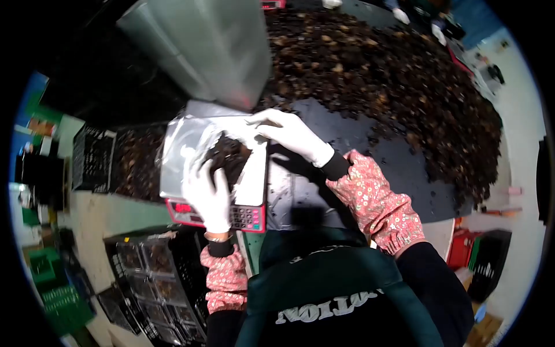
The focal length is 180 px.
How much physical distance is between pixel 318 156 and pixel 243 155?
0.17 meters

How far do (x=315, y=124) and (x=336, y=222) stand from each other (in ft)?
0.98

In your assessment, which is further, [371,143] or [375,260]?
[371,143]

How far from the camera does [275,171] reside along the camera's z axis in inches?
20.23

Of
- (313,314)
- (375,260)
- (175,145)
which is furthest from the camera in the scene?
(175,145)

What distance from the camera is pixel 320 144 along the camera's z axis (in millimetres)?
297

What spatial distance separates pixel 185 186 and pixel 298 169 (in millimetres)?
319

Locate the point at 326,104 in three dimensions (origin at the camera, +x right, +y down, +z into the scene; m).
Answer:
(0.141, -0.235, 0.496)

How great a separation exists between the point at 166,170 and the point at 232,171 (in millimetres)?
214

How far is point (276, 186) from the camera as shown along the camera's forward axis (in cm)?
50.7

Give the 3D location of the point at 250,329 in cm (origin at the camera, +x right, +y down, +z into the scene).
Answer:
(-4.1, 20.6, 18.0)

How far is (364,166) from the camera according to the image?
277 millimetres

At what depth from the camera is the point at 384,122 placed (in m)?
0.51

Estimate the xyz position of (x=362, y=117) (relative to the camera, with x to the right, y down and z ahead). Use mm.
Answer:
(276, -214, 519)

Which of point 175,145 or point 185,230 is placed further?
point 185,230

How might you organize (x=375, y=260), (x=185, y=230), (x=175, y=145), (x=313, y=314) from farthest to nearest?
(x=185, y=230), (x=175, y=145), (x=375, y=260), (x=313, y=314)

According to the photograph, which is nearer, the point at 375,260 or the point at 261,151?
the point at 375,260

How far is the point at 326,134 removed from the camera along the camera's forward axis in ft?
1.69

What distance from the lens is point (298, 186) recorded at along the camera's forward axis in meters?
0.51

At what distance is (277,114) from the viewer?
0.964ft

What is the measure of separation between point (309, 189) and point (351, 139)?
0.694 feet

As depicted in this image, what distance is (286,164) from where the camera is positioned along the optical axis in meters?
0.52

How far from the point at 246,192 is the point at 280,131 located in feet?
0.60
